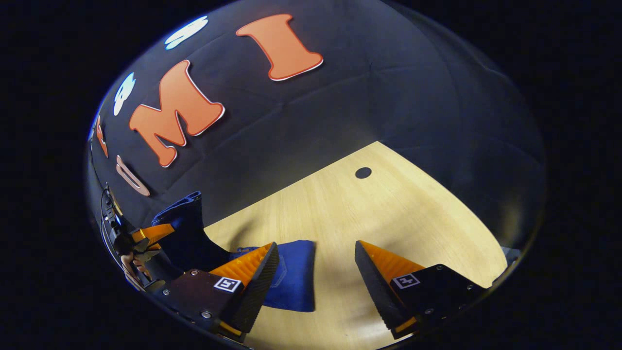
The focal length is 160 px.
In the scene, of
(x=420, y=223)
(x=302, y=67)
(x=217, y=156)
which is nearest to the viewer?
(x=420, y=223)

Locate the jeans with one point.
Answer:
(294, 277)

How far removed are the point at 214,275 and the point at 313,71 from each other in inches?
19.34

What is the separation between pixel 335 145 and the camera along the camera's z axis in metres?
0.503

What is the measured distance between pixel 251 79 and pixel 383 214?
491mm

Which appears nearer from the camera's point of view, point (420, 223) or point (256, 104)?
point (420, 223)

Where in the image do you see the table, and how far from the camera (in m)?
(369, 209), 0.322 m

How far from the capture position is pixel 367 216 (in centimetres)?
31.0

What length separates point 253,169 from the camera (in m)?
0.499

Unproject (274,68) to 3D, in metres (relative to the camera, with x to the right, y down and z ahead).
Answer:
(-0.100, -0.330, 0.304)

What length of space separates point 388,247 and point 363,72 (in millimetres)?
525

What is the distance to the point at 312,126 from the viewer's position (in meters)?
0.444

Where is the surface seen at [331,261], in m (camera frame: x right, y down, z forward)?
(0.038, 0.183, 0.264)

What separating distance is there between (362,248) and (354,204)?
0.762 ft

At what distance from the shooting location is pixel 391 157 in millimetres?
416

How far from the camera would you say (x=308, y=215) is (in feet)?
1.321

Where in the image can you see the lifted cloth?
(185,228)

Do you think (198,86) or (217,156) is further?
(217,156)

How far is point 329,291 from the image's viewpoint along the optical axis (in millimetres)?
205

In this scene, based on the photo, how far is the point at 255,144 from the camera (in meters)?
0.443
